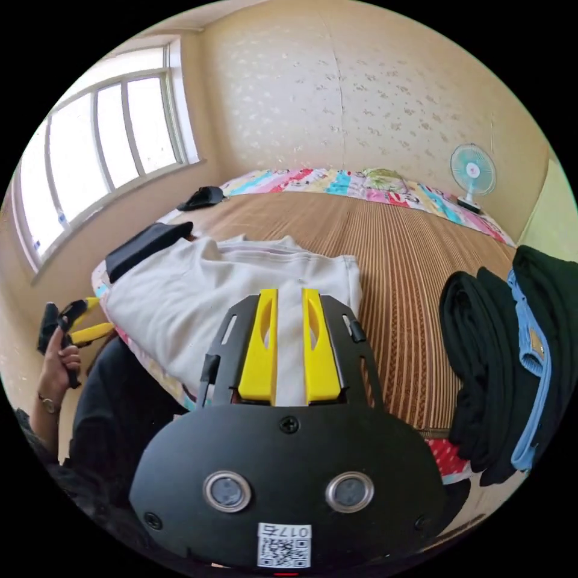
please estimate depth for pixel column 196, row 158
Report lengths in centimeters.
Around 139.4 centimeters.
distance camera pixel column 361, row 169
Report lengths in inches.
It's 50.7 inches away.
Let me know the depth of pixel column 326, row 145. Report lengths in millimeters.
Looks like 1238 millimeters.
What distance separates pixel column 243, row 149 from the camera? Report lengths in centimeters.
The camera is 150.2 centimeters from pixel column 243, row 149.
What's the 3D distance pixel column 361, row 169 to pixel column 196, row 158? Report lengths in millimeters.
Estimated: 1805 millimeters.
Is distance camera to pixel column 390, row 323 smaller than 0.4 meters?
Yes.
